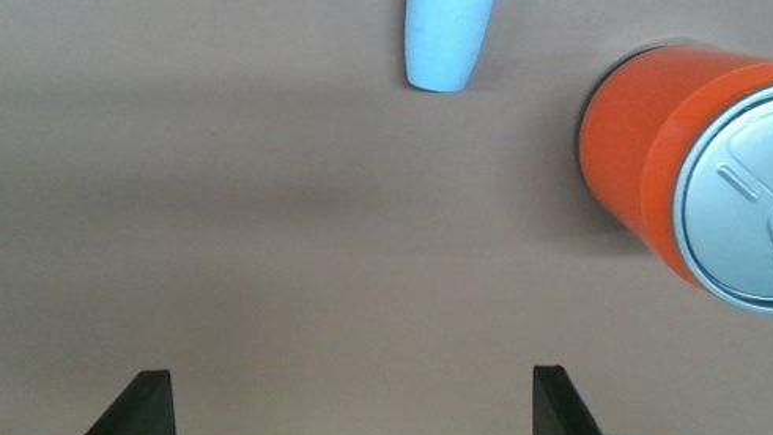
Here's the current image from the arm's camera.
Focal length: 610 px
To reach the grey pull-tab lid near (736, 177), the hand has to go right.
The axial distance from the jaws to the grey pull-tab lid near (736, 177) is 23.9 centimetres.
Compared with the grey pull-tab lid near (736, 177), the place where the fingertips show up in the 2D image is lower.
